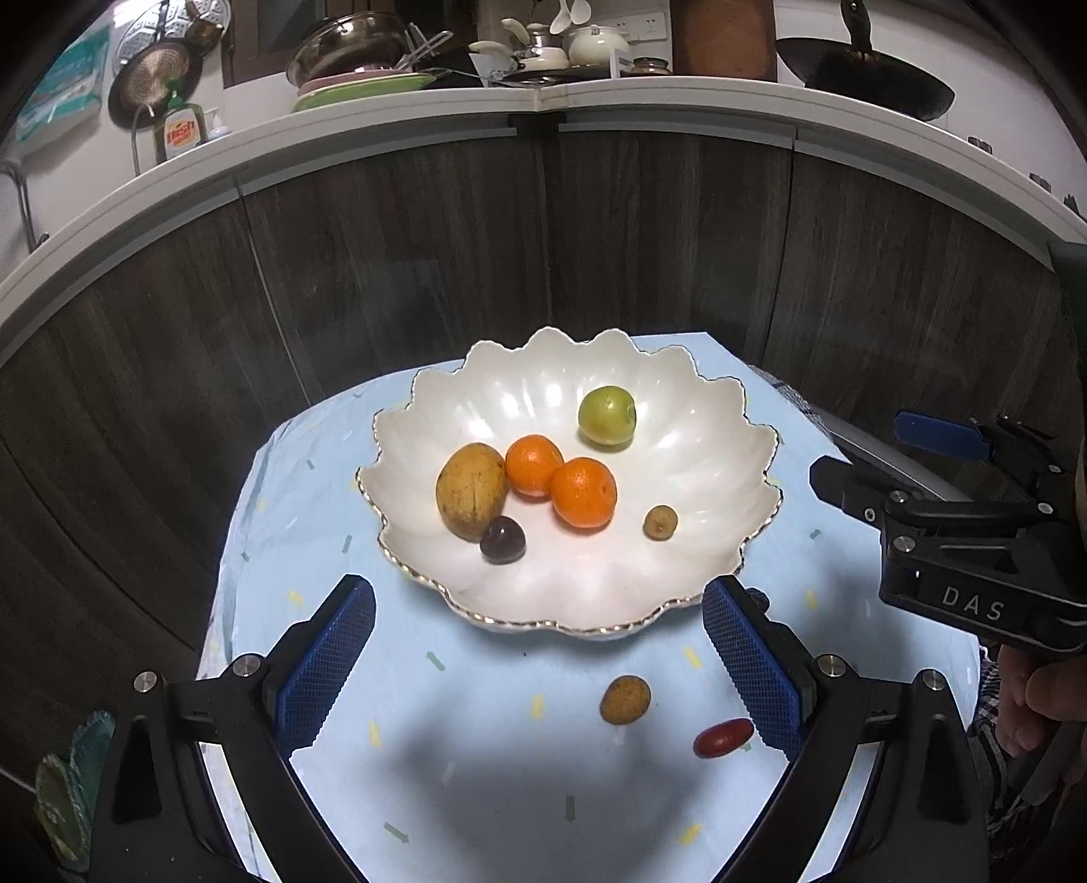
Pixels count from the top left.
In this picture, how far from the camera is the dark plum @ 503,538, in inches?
10.2 in
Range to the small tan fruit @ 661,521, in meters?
0.264 m
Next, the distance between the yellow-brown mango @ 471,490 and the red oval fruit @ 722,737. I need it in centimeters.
21.9 cm
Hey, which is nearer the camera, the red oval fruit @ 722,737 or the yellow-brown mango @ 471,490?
The red oval fruit
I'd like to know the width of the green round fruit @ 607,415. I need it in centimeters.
4.7 cm
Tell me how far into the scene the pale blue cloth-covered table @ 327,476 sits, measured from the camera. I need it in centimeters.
34.5 cm
